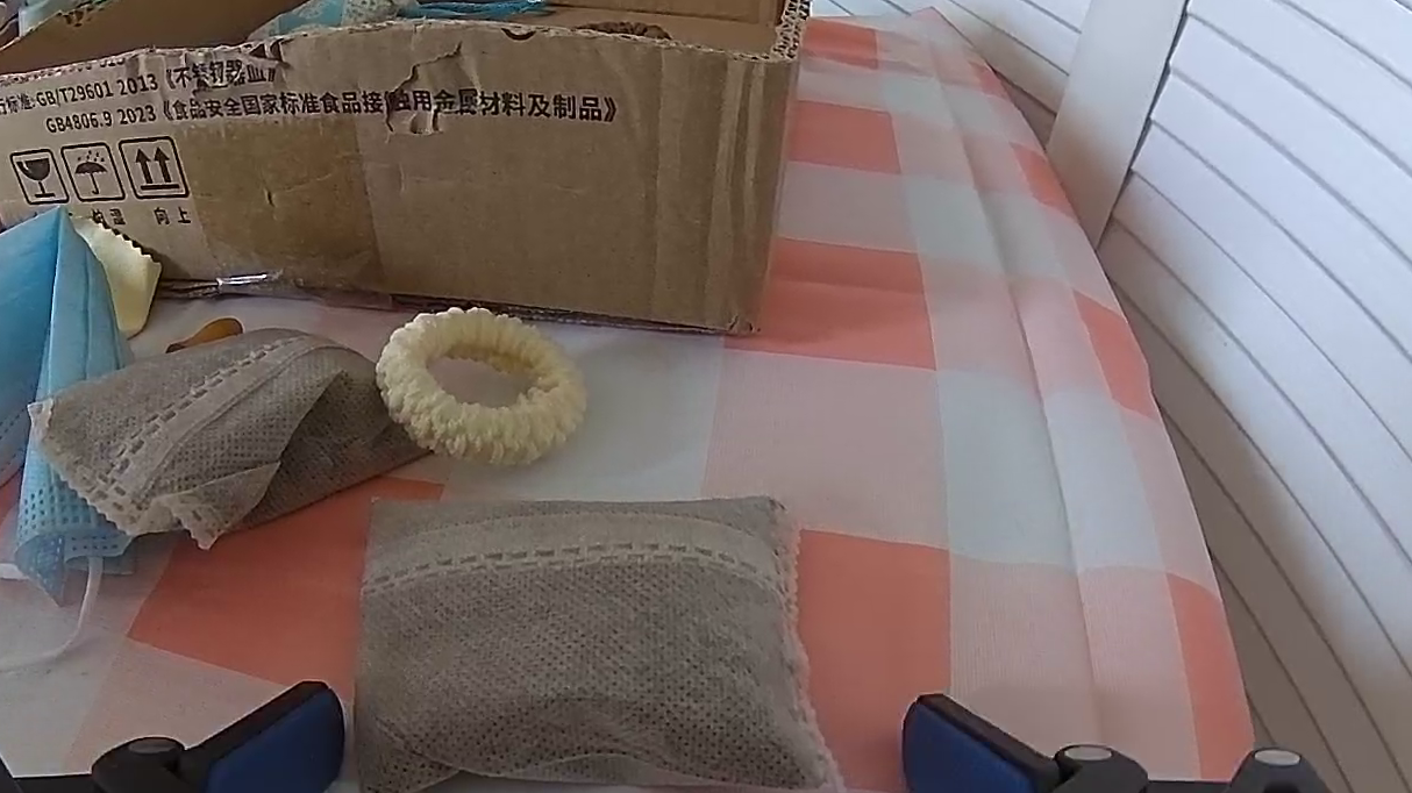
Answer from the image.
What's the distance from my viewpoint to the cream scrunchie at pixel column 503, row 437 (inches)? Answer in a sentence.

Looking through the camera, the cream scrunchie at pixel column 503, row 437 is about 7.0 inches away.

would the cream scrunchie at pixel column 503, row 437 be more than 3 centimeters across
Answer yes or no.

yes

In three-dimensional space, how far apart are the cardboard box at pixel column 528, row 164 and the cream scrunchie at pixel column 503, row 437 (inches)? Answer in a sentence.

The distance from the cardboard box at pixel column 528, row 164 to the cream scrunchie at pixel column 503, row 437 is 2.5 inches.

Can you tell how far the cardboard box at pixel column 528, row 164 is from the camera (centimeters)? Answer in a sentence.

The cardboard box at pixel column 528, row 164 has a depth from the camera of 18.6 centimeters.

